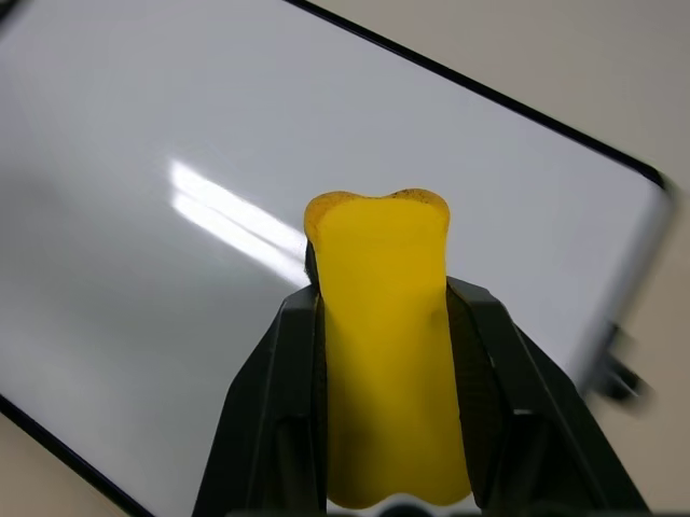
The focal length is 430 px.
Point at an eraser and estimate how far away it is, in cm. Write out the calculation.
Position in the image: (383, 346)
Opposite edges: (375, 197), (398, 492)
Apparent size = √((398 − 375)² + (492 − 197)²) = 296 px
Physical size ≈ 6.2 cm
Distance from the camera = focal length × physical size / apparent size = 430 × 6.2 / 296 = 9.0 cm
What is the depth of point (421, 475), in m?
0.084
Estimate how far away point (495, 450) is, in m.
0.066
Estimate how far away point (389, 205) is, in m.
0.098
